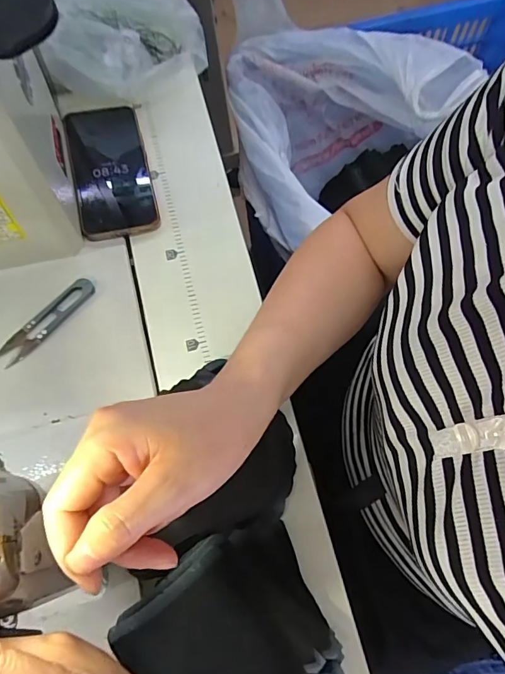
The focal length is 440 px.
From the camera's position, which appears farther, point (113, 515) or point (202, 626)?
point (202, 626)

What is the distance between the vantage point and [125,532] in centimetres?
19.8

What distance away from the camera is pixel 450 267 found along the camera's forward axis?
0.772 ft

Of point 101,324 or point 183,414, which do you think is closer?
point 183,414

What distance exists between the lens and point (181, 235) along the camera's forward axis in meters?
0.459

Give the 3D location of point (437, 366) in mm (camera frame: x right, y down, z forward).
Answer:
(104, 17, 237)

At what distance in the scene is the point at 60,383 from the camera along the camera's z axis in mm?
401

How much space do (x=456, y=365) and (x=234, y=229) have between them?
302mm

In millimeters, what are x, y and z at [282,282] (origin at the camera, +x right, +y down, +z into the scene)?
(25, -41, 336)

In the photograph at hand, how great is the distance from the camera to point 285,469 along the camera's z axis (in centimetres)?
37.1

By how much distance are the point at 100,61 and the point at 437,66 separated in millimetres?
625

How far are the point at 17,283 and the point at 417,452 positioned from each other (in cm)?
38.1

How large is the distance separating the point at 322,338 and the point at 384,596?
1.056ft

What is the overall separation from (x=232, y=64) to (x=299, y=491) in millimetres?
722

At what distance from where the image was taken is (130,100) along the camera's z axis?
1.614ft

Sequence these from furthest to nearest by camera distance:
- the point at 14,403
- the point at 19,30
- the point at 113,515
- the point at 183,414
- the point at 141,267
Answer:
the point at 141,267, the point at 14,403, the point at 19,30, the point at 183,414, the point at 113,515

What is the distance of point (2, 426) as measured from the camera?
1.259ft

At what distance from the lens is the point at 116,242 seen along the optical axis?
1.493 feet

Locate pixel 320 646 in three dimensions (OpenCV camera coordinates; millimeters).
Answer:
(48, 215, 296)

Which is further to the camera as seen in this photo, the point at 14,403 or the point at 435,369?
the point at 14,403

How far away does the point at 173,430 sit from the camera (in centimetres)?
21.8

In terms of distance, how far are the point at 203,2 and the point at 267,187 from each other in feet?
1.416

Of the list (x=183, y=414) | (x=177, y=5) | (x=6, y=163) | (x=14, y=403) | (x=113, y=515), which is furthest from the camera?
(x=177, y=5)
